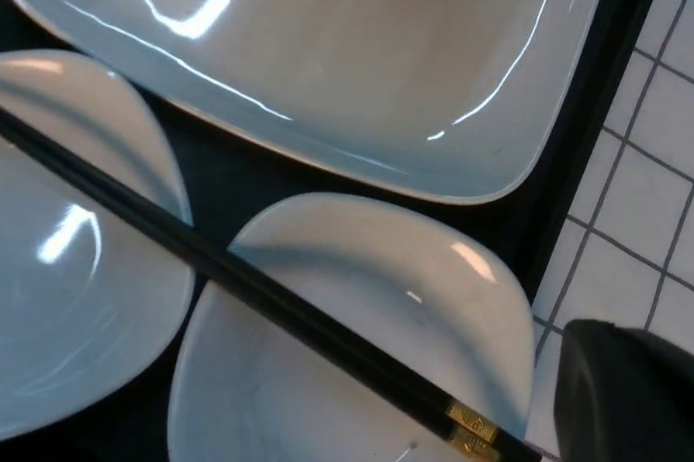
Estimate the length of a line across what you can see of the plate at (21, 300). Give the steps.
Real size ≈ 12.9 cm
Edges: (24, 52), (24, 432)
Size in pixels = 432 - 52 = 380 px
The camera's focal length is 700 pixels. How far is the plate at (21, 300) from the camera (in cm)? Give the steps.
Depth = focal length × real size / size in pixels = 700 × 12.9 / 380 = 23.8 cm
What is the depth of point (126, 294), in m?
0.253
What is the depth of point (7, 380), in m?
0.235
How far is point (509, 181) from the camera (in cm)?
28.8
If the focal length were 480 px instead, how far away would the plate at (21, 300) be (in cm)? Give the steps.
Depth = focal length × real size / size in pixels = 480 × 12.9 / 380 = 16.3 cm
